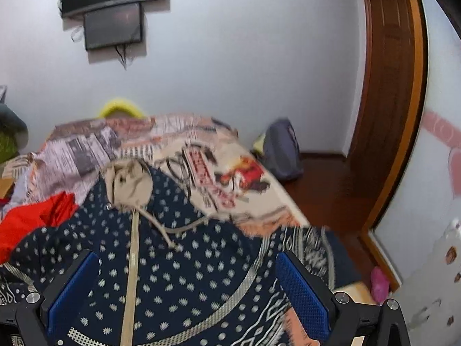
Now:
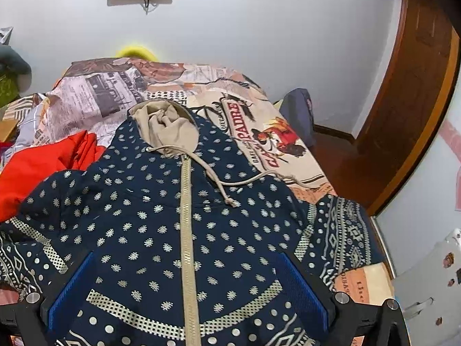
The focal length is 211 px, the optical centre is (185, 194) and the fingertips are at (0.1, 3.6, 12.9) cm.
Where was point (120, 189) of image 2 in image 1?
[84, 241]
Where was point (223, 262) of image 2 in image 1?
[162, 298]
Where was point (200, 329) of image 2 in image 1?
out of view
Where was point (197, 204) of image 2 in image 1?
[144, 251]
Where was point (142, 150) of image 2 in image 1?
[104, 208]
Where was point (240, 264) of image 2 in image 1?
[178, 299]
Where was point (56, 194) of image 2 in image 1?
[36, 245]
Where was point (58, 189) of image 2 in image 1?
[37, 241]
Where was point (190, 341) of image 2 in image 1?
out of view
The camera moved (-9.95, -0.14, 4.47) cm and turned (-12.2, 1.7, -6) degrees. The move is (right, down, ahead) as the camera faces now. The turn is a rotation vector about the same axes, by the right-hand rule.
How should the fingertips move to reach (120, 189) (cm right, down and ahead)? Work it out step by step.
Same point in image 1: (84, 241)
Lens distortion: too large to triangulate
Depth ≈ 29.6 cm
Right of the camera ≈ -9.4 cm
Down from the camera ≈ -0.6 cm
Offset = (right, down, depth) - fingertips = (-9.4, -0.6, 29.6) - (0.1, 3.6, 12.9) = (-9.5, -4.2, 16.7) cm
Is that point where the fingertips would close? no
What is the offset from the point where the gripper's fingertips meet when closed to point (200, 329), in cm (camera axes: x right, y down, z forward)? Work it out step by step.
Same point in image 1: out of view, so can't triangulate
Depth ≈ 17.4 cm
Right of the camera ≈ 1.4 cm
Down from the camera ≈ 13.2 cm
Offset = (right, down, depth) - fingertips = (1.4, 13.2, 17.4) - (0.1, 3.6, 12.9) = (1.3, 9.6, 4.5) cm
Is that point where the fingertips would close? no
